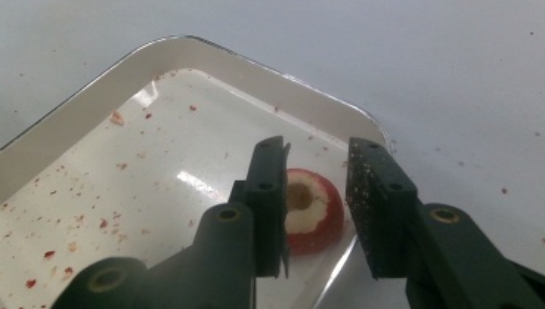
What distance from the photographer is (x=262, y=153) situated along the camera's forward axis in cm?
9.0

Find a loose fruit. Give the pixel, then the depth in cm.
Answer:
(312, 212), 10.6 cm

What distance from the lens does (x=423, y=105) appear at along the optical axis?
0.146 meters

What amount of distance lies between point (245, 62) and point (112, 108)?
0.253ft

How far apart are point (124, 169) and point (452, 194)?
14.1 centimetres

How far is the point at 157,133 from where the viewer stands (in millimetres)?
160

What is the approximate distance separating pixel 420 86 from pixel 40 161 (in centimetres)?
18.8

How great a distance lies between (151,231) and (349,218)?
0.078m

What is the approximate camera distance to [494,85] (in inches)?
5.73

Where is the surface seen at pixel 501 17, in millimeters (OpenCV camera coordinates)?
(128, -77, 170)

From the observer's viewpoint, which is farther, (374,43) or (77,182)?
(374,43)

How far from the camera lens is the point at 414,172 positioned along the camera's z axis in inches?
5.08

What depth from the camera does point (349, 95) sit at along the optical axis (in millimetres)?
157

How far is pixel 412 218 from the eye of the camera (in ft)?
0.233

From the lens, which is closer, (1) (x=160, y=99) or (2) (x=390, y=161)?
(2) (x=390, y=161)

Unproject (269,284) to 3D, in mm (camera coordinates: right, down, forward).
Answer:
(-1, 45, 112)

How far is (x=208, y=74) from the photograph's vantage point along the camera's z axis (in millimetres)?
178

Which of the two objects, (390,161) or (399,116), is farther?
(399,116)
